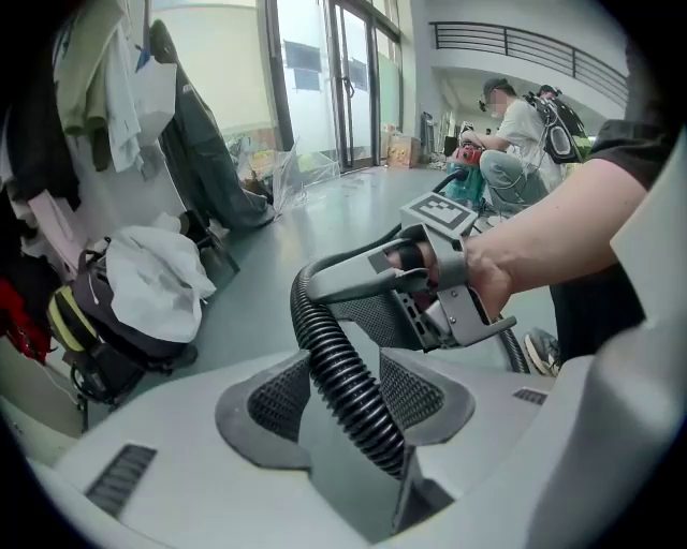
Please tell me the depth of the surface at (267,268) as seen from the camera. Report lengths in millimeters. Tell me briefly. 673 mm.
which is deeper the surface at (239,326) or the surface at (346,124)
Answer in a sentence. The surface at (346,124) is deeper.
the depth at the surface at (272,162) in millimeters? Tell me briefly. Around 1014 mm.
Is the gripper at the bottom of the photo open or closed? The gripper is open, with a gap between its two jaws.
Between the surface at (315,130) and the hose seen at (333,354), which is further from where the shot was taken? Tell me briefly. Farther: the surface at (315,130)
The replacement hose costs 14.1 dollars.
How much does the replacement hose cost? 14.1 dollars
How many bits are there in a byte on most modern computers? Eight bits
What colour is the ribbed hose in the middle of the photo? The ribbed hose is black.
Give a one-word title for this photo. Workshop
